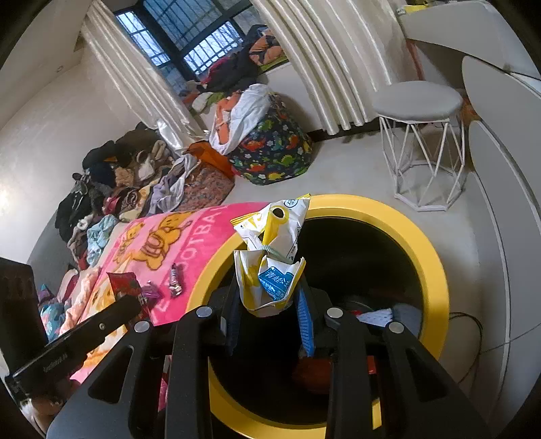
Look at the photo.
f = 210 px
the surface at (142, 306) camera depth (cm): 13.8
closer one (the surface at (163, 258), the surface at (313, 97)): surface at (163, 258)
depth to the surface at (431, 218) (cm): 64.3
